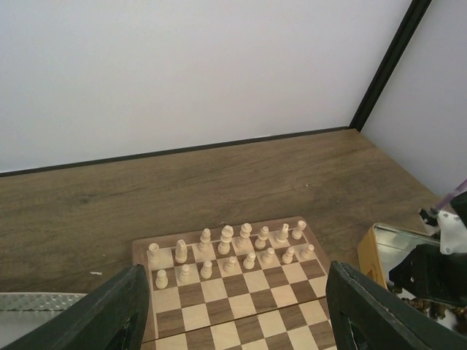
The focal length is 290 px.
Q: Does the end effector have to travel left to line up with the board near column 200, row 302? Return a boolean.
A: True
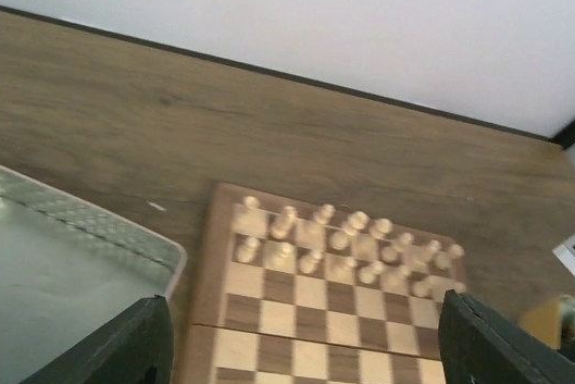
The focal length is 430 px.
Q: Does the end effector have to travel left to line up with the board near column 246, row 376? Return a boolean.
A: True
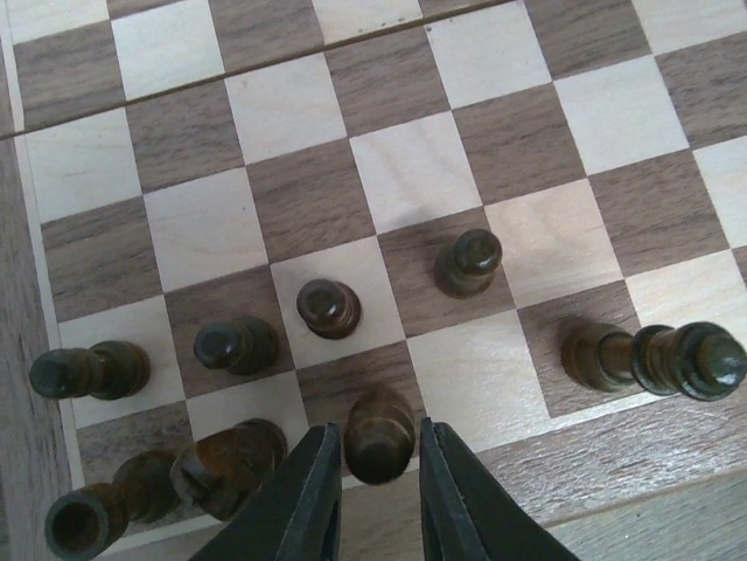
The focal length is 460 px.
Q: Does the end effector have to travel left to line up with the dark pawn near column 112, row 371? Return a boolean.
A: True
